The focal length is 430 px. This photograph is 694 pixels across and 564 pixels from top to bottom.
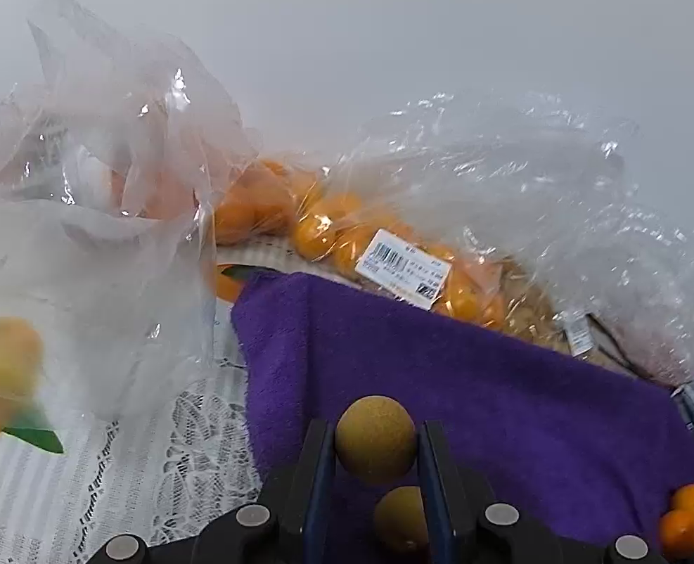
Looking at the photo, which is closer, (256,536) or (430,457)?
(256,536)

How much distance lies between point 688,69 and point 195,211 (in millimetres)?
476

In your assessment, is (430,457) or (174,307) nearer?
(430,457)

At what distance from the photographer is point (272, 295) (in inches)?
8.18

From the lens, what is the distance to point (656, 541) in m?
0.181

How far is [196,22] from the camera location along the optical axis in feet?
0.934

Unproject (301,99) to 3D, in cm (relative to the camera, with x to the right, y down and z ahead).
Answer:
(-3.7, -14.6, 32.4)

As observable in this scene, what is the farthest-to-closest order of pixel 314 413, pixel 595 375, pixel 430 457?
1. pixel 595 375
2. pixel 314 413
3. pixel 430 457

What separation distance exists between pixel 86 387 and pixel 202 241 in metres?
0.087

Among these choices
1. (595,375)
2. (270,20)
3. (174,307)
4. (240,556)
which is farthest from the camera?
(270,20)

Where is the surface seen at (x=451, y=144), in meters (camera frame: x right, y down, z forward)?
(0.083, -0.113, 0.334)

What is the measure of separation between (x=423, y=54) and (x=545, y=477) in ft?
1.035

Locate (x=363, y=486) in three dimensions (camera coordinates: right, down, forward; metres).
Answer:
(0.006, 0.085, 0.165)

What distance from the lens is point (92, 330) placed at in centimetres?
17.9

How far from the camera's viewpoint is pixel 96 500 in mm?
121

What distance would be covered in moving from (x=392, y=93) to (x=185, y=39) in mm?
174

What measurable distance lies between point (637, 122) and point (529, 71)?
13.4 cm

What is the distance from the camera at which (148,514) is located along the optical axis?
0.126 meters

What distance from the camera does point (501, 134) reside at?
33.6 cm

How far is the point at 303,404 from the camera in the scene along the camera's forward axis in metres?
0.159

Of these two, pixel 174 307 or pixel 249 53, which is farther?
pixel 249 53

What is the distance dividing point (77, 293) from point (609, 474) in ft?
1.092

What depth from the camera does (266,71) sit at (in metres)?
0.312
